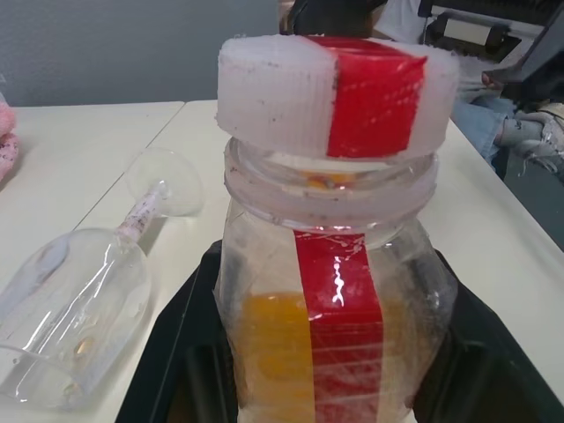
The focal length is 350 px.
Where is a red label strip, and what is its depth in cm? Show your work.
Pixel: (339, 293)
Edges: (310, 328), (382, 320)
Size in pixels = sqrt((382 - 310)^2 + (328 - 320)^2) = 72 px
Real size: about 1.2 cm
Depth = focal length * real size / size in pixels = 350 * 1.2 / 72 = 5.8 cm
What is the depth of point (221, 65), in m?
0.061
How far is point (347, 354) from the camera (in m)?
0.059
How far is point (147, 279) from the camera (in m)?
0.240
